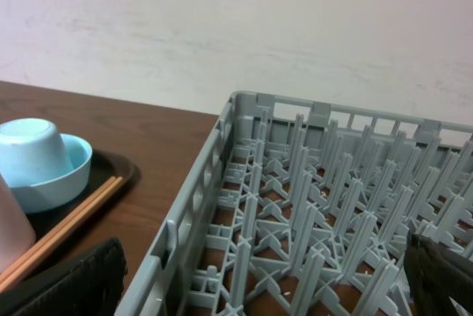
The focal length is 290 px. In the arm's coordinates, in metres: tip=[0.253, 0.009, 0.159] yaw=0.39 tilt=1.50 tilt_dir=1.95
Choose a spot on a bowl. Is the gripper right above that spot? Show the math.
Bowl: at (39, 197)
Going straight down, the gripper lands: below the picture
Offset right in the picture ≈ -0.219 m
Offset up in the picture ≈ 0.173 m
Picture right, in the arm's axes = (cos(yaw), sin(yaw)) = (cos(0.39), sin(0.39)) = (0.925, 0.380)
Picture up, in the arm's axes = (-sin(yaw), cos(yaw)) = (-0.380, 0.925)
Move = offset right × picture right + offset up × picture up = -0.219 × (0.925, 0.380) + 0.173 × (-0.380, 0.925) = (-0.268, 0.077) m
New position = tip + move = (0.253, 0.009) + (-0.268, 0.077) = (-0.015, 0.086) m
Length of the move = √((-0.268)² + 0.077²) = 0.279 m
Lined up (within 0.02 m)? 0.279 ≥ 0.02, so no
